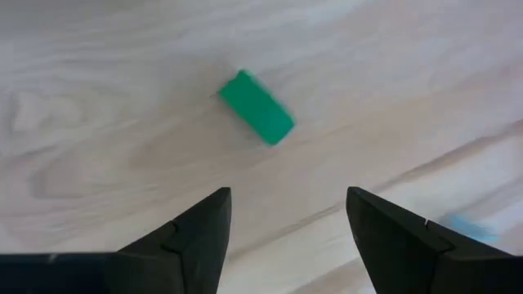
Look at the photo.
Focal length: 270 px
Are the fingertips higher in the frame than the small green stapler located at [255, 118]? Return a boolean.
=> False
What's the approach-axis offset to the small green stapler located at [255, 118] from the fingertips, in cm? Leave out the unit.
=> 4.3
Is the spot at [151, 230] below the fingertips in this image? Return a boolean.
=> True
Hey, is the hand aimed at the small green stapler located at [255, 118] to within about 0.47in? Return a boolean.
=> False
